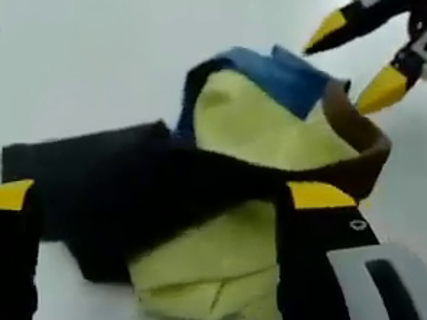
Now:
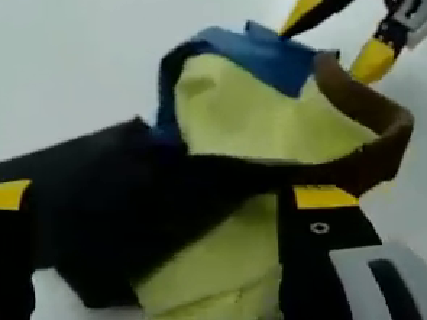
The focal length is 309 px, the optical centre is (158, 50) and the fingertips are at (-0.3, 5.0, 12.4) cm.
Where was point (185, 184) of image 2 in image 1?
[192, 182]
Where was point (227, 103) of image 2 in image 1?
[241, 118]
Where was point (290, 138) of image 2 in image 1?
[290, 155]
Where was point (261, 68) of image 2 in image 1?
[276, 90]
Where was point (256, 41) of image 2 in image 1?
[279, 65]
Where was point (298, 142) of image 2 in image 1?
[297, 159]
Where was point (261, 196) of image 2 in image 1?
[256, 200]
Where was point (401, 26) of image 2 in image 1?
[417, 57]
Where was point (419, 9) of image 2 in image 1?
out of view
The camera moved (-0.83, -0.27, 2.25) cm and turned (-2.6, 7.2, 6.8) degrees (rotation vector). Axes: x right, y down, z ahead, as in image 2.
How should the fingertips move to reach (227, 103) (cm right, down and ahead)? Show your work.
Match in image 1: (241, 118)
Lens distortion: too large to triangulate
Depth by eye: about 19.9 cm
Right of the camera: about 4.6 cm
Down from the camera: about 3.5 cm
Offset = (right, down, depth) - fingertips = (4.6, 3.5, 19.9) - (-0.3, 5.0, 12.4) = (4.9, -1.5, 7.5) cm
If I closed now, would that point be between the fingertips? no
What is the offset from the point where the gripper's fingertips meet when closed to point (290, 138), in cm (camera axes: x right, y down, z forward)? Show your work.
Match in image 1: (290, 155)
Lens distortion: too large to triangulate
Depth by eye: about 17.6 cm
Right of the camera: about 8.3 cm
Down from the camera: about 5.5 cm
Offset = (right, down, depth) - fingertips = (8.3, 5.5, 17.6) - (-0.3, 5.0, 12.4) = (8.6, 0.5, 5.2) cm
If I closed now, would that point be between the fingertips? no
